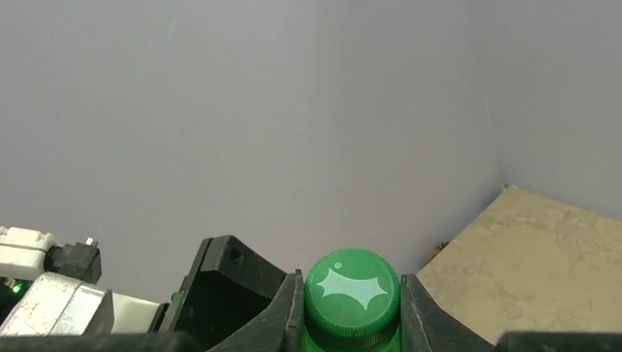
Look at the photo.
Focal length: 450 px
Operator: What's nearer the camera in this picture, point <401, 193> or point <145, 150>?
Robot: Point <145, 150>.
Operator: Do you think point <322, 345> or point <178, 27> is closer to the camera?
Robot: Point <322, 345>.
Operator: What's the distance to point <467, 232> from the camera position?
Robot: Around 870 mm.
Operator: Would point <154, 110> be more than 800 mm from the camera in this shot?
Robot: No.
Operator: Measure point <467, 232> to point <145, 150>, straight line.
Robot: Around 611 mm.
Operator: Need depth of point <392, 33> from the camera.
Robot: Around 705 mm.
Operator: Can you estimate how far point <401, 193> is from point <154, 110>?
Robot: Around 437 mm.
